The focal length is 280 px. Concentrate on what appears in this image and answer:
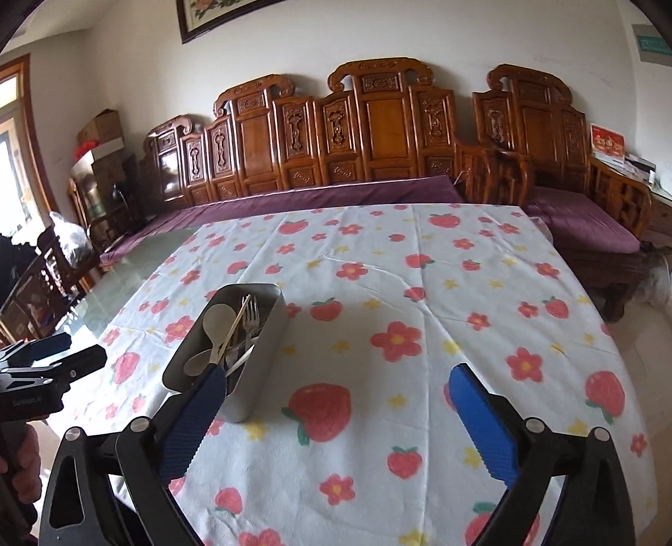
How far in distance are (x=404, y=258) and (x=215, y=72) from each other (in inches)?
64.16

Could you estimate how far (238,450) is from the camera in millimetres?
251

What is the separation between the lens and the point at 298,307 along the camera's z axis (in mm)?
446

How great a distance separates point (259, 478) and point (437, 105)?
1470 millimetres

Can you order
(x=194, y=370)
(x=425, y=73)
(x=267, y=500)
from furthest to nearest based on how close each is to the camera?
(x=425, y=73), (x=194, y=370), (x=267, y=500)

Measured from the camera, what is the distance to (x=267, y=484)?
21.6cm

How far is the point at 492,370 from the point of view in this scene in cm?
28.7

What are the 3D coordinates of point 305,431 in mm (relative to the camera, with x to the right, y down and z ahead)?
(-34, 175, 267)

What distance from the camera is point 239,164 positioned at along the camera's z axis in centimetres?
143.9

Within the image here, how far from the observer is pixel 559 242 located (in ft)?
2.254

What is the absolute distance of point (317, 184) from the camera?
55.11 inches

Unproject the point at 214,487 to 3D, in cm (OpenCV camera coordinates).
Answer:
(-13.5, 23.2, 21.1)

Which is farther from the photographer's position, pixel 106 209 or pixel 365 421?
pixel 106 209

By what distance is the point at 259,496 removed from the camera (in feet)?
0.670

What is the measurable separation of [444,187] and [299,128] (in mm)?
789

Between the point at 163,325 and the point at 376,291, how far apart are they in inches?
16.28

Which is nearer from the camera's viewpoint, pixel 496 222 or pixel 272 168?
pixel 496 222

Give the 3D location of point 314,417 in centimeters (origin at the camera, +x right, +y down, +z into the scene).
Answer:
(-2.5, 16.3, 28.1)

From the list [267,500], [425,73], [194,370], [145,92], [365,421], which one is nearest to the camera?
[267,500]

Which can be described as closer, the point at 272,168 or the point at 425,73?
the point at 425,73

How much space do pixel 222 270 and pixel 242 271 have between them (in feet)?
0.201

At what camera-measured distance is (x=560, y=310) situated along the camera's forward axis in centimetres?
33.3

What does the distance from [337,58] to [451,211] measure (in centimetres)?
108.9
